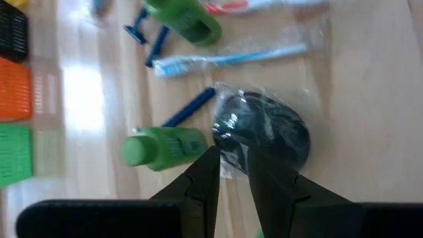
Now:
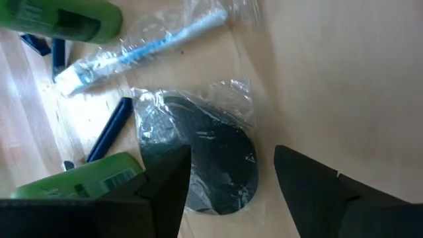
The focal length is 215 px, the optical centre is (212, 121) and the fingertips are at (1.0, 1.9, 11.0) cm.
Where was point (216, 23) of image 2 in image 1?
[298, 52]
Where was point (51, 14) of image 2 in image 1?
[192, 21]
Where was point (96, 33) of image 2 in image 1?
[203, 38]
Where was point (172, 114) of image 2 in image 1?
[250, 104]
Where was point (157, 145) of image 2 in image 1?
[233, 125]
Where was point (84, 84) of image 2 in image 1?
[179, 72]
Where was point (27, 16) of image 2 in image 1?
[182, 20]
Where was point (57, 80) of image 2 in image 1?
[155, 64]
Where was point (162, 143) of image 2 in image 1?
[239, 124]
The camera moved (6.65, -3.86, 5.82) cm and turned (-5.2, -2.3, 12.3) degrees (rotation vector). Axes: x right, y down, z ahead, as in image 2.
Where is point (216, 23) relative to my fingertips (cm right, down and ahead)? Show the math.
Match in image 1: (298, 52)
Lens distortion: small
Corrected for the turn = (298, 52) rotated by (5.2, 2.3, -12.3) degrees = (292, 10)
Disparity in x = 292 - 216 = 76 px
Pixels from centre = 292 - 212 = 80 px
Depth = (focal length * move right - pixels from centre * move ahead) / disparity = (215 * 6.65 - 80 * 5.82) / 76 = (1429.75 - 465.6) / 76 = 964.15 / 76 = 12.7 cm
Right of the camera = (x - centre x) * depth / focal length = (216 - 212) * 12.7 / 215 = 0.2 cm
Down from the camera = (y - centre y) * depth / focal length = (23 - 121) * 12.7 / 215 = -5.8 cm
From the fingertips = (right, down, depth) - fingertips = (0.2, -5.8, 12.7) - (1.0, 1.9, 11.0) = (-0.8, -7.7, 1.7) cm
Would the fingertips close on that exact spot? no
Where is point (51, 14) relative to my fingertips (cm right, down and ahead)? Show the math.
Match in image 1: (192, 21)
Lens distortion: small
Corrected for the turn = (192, 21) rotated by (5.2, 2.3, -12.3) degrees = (176, 3)
Disparity in x = 176 - 51 = 125 px
Pixels from centre = 176 - 212 = -36 px
Depth = (focal length * move right - pixels from centre * move ahead) / disparity = (215 * 6.65 - (-36) * 5.82) / 125 = (1429.75 - (-209.52)) / 125 = 1639.27 / 125 = 13.1 cm
Right of the camera: about -10.0 cm
Down from the camera: about -6.6 cm
From the fingertips = (right, down, depth) - fingertips = (-10.0, -6.6, 13.1) - (1.0, 1.9, 11.0) = (-11.0, -8.5, 2.1) cm
Would the fingertips close on that exact spot? no
